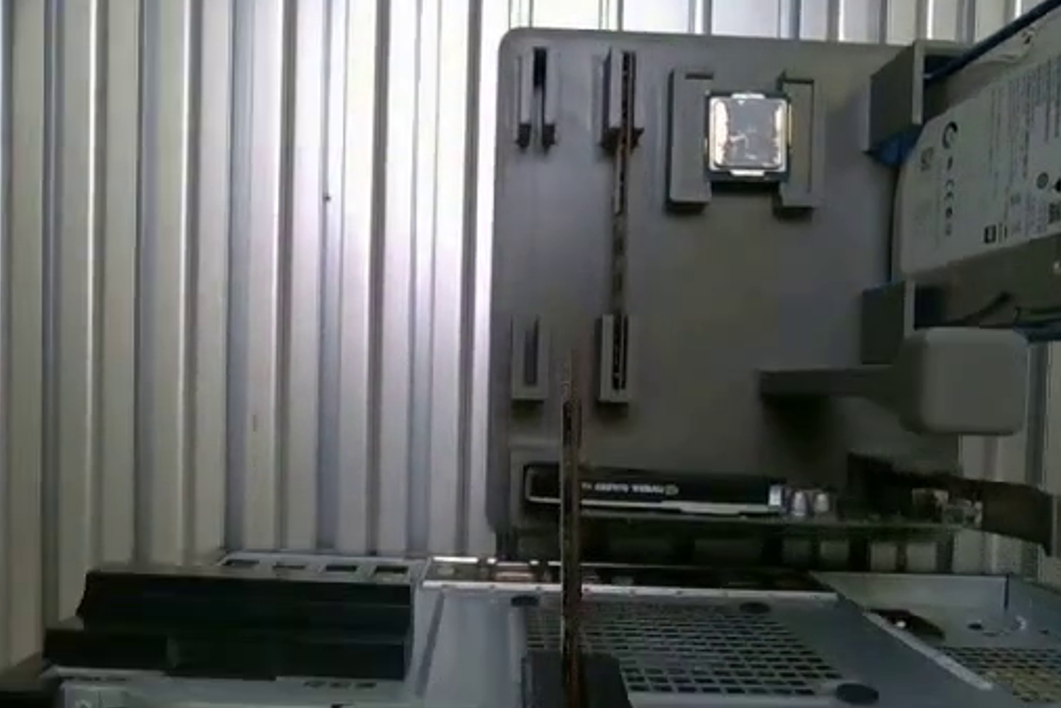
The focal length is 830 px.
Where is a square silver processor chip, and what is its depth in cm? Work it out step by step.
Position in the image: (746, 122)
Endpoints: (747, 93), (747, 179)
Apparent size = 179 − 93 = 86 px
True size ≈ 3.5 cm
Distance from the camera = focal length × true size ÷ apparent size = 830 × 3.5 ÷ 86 = 33.8 cm
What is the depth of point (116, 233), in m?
0.351
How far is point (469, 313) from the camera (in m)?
0.358
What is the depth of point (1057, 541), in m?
0.240
